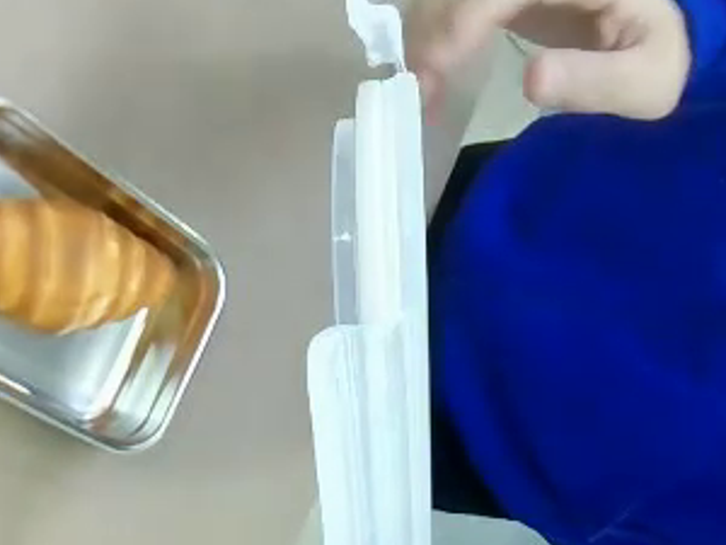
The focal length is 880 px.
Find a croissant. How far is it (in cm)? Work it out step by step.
Position in the image: (56, 267)
Edges: (22, 323), (68, 203)
Size in pixels = √((68 − 22)² + (323 − 203)²) = 129 px
Real size ≈ 6.7 cm
Distance = focal length × real size / size in pixels = 880 × 6.7 / 129 = 45.7 cm
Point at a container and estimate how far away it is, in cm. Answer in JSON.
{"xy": [105, 383], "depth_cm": 50.7}
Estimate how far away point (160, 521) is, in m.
0.547
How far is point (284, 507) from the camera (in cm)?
61.7
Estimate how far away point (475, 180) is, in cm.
67.7
